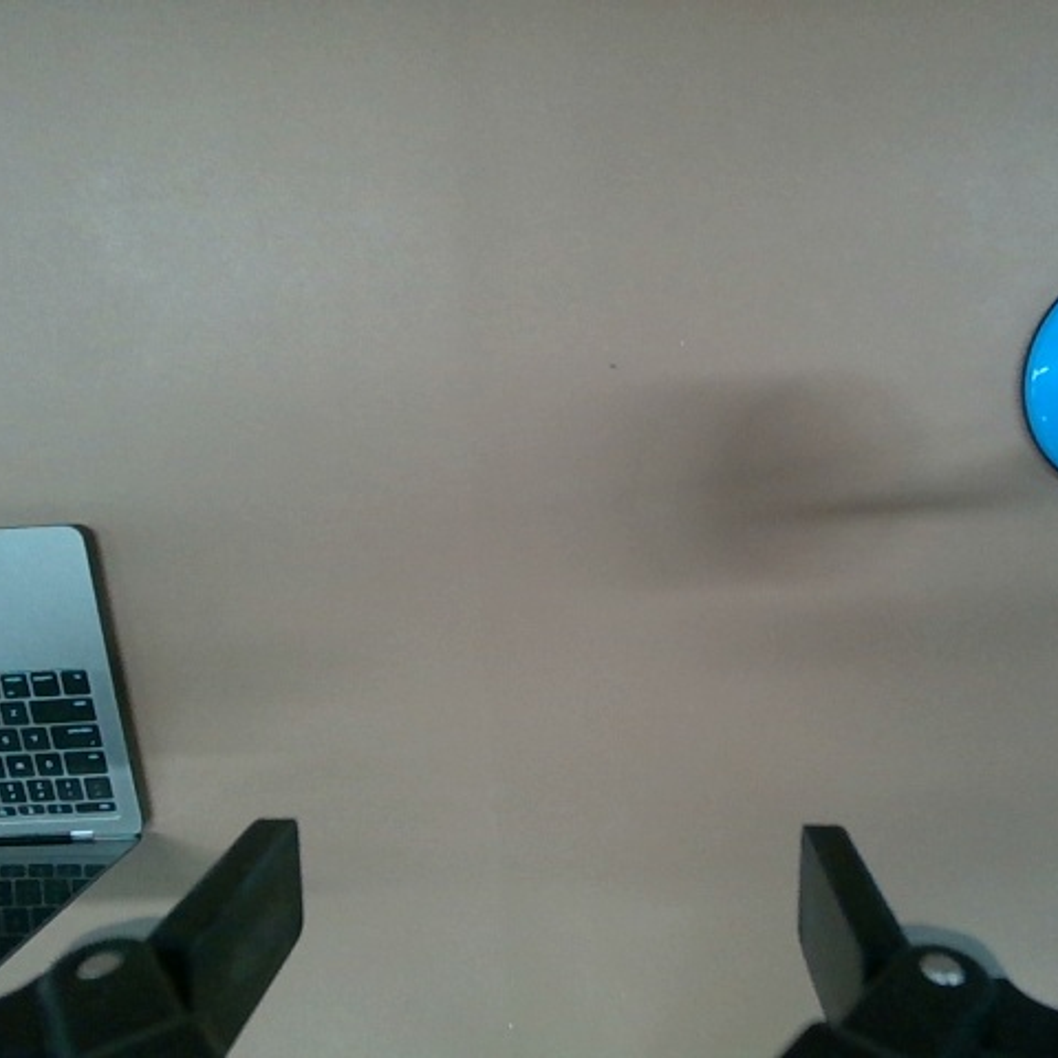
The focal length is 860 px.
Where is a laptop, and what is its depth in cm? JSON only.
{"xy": [23, 792], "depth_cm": 55.0}
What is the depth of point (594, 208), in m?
0.479
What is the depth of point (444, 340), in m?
0.494
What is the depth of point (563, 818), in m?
0.564
